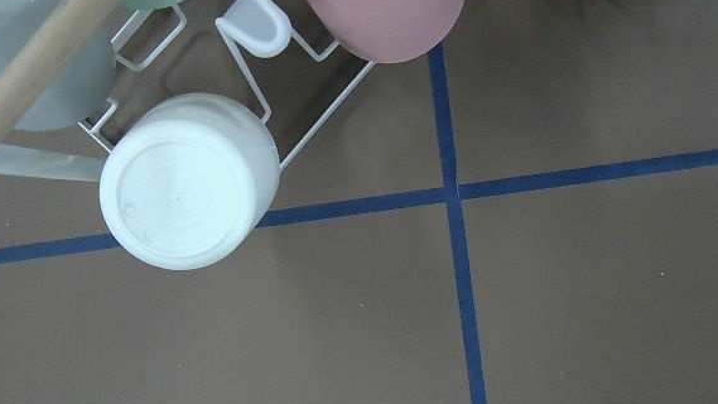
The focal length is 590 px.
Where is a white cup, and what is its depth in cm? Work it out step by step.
Position in the image: (189, 178)
Edges: (129, 130), (249, 232)
Span in pixels = √((249 − 129)² + (232 − 130)²) = 157 px
True span ≈ 5.8 cm
Distance = focal length × true span / span in pixels = 590 × 5.8 / 157 = 21.8 cm
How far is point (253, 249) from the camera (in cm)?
37.9
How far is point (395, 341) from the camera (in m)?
0.381
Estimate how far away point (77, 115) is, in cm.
28.9
